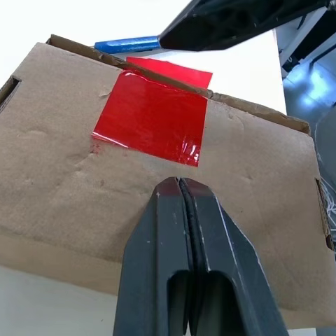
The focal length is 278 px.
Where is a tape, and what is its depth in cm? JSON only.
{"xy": [153, 117], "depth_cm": 12.3}
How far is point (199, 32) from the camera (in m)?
0.12
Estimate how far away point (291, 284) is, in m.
0.10
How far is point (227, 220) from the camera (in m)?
0.07
